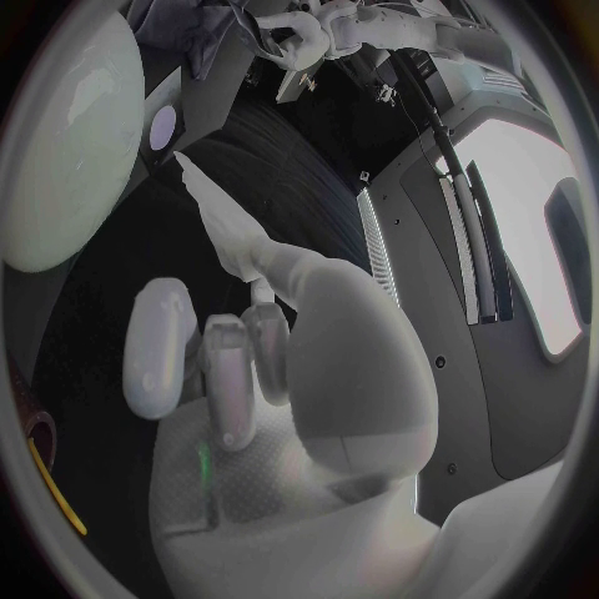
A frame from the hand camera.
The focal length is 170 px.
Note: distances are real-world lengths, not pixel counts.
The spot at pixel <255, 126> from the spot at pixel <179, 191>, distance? 1.17 meters.
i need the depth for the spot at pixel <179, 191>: 0.62 meters.
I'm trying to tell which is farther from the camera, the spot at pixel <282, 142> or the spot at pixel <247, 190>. The spot at pixel <282, 142>.
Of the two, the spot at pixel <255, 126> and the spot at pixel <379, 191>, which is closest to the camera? The spot at pixel <255, 126>.
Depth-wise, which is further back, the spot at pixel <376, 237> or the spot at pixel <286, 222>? The spot at pixel <376, 237>.
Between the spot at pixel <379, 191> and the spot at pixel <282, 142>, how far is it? 1.49 meters.
